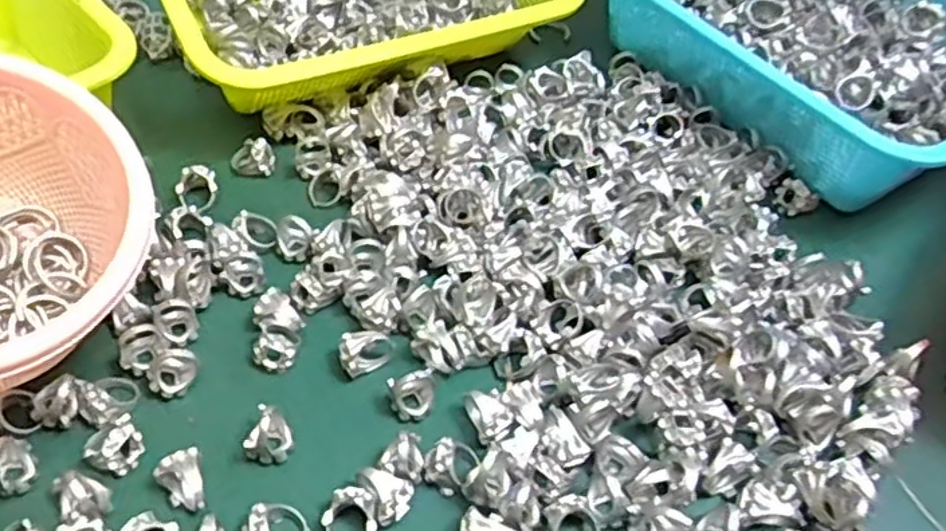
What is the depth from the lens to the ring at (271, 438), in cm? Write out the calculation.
Opposite edges: (265, 405), (265, 465)
True size across the line of sight ≈ 2.7 cm
Apparent size = 465 - 405 = 60 px
Focal length ≈ 790 px
Distance from the camera = focal length * true size / apparent size = 790 * 2.7 / 60 = 35.5 cm
